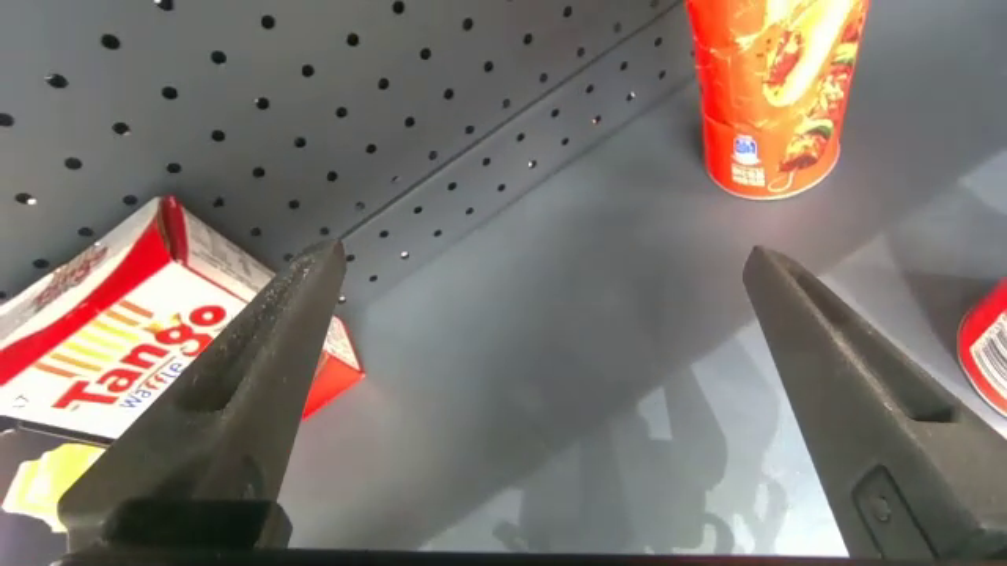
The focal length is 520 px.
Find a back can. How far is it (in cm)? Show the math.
Pixel: (773, 95)
Endpoints: (700, 99), (847, 99)
Apparent span = 847 - 700 = 147 px
Real span ≈ 6.6 cm
Depth = focal length * real span / apparent span = 520 * 6.6 / 147 = 23.3 cm
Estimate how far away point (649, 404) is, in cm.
24.3
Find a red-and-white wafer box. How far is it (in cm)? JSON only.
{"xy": [128, 340], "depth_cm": 21.1}
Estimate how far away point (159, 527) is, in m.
0.062
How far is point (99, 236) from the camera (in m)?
0.232
